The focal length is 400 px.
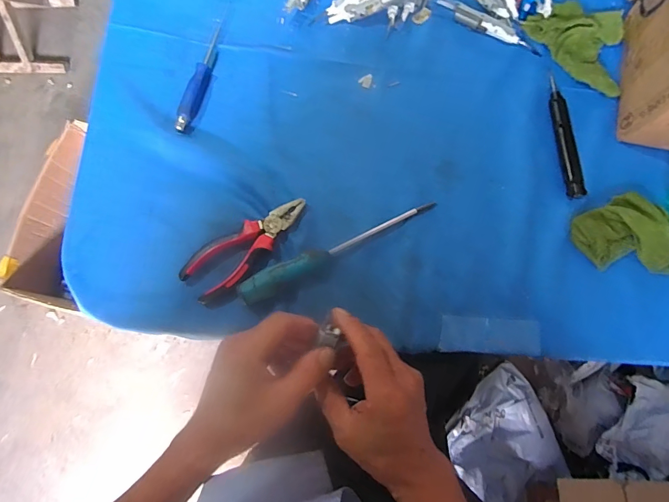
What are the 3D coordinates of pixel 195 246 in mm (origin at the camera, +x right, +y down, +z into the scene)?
(-161, -5, 463)

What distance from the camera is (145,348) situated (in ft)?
3.494

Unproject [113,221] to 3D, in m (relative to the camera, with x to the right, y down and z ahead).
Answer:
(-0.259, -0.035, 0.466)

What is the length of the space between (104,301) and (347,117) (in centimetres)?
36.5

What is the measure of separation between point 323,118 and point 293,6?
0.157m

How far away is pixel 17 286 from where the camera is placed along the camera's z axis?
36.37 inches

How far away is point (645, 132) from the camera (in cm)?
47.1

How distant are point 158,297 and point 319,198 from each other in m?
0.220

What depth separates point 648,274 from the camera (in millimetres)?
468

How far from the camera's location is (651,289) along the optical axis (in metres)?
0.472

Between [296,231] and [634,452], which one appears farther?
[634,452]

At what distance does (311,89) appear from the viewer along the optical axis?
51.7cm

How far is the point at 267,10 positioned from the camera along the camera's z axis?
537mm

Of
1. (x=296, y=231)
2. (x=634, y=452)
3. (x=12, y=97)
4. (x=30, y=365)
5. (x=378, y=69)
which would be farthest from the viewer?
(x=12, y=97)

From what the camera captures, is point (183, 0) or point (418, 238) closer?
point (418, 238)

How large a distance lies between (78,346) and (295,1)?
3.285 feet

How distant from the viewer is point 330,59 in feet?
1.722

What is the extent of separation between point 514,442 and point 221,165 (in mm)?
969

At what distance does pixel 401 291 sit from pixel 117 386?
3.014 feet

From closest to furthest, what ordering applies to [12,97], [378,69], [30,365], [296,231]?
[296,231], [378,69], [30,365], [12,97]

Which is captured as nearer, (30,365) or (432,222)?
(432,222)

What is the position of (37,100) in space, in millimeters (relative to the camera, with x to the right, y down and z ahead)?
(-883, -447, 1182)

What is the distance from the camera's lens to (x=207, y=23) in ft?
1.719
